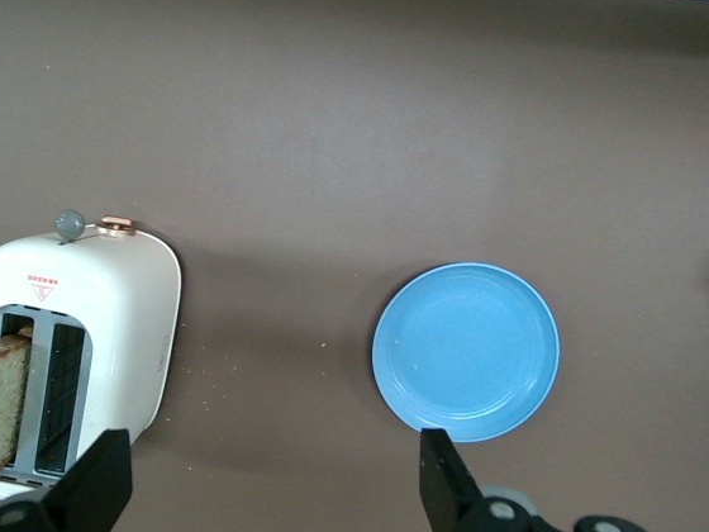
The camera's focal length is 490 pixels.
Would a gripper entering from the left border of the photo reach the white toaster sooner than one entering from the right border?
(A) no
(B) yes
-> (B) yes
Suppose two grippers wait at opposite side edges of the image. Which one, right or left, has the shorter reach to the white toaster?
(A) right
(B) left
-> (B) left
